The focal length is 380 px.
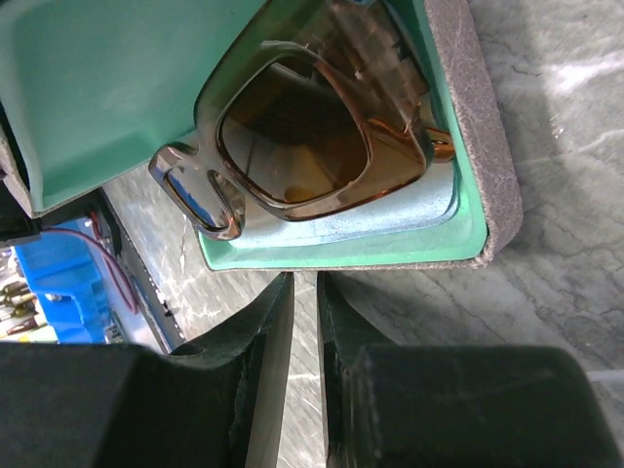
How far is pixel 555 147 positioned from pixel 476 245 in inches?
0.95

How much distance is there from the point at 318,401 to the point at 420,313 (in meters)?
0.101

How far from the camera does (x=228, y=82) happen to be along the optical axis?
9.6cm

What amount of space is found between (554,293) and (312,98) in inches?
2.72

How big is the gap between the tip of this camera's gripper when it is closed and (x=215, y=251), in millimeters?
55

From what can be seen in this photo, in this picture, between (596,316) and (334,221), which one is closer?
(596,316)

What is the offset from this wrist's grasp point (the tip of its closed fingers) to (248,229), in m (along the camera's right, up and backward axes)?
(-0.024, 0.019, -0.010)

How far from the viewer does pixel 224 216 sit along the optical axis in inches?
5.42

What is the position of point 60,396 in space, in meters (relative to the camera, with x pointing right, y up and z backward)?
(-0.021, -0.014, -0.031)

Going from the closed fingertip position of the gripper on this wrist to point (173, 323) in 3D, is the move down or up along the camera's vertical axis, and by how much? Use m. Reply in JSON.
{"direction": "down", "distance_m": 0.075}

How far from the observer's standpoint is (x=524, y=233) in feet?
0.277

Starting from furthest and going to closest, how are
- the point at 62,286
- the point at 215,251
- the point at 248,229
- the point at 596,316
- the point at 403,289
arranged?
the point at 62,286 > the point at 215,251 > the point at 248,229 > the point at 403,289 > the point at 596,316

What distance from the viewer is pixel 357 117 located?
0.084 meters

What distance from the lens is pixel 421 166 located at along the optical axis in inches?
3.27

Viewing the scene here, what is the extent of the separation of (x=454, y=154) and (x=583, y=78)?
0.025 metres

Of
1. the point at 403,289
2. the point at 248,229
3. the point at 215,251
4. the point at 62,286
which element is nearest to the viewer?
the point at 403,289

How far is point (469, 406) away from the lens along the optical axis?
31 millimetres

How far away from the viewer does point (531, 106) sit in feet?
0.246

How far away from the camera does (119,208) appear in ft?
1.369

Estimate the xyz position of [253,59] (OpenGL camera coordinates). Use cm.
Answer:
(-1.5, 4.0, -8.9)

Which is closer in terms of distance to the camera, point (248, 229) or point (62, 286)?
point (248, 229)

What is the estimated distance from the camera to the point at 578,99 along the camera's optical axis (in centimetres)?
6.9

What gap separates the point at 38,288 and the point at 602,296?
85.2cm

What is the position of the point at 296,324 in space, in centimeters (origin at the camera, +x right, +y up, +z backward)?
(-1.1, -4.4, -18.3)

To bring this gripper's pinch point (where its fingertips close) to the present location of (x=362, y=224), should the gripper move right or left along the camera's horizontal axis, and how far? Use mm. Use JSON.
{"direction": "right", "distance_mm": 18}

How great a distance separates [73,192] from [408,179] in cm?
14.0
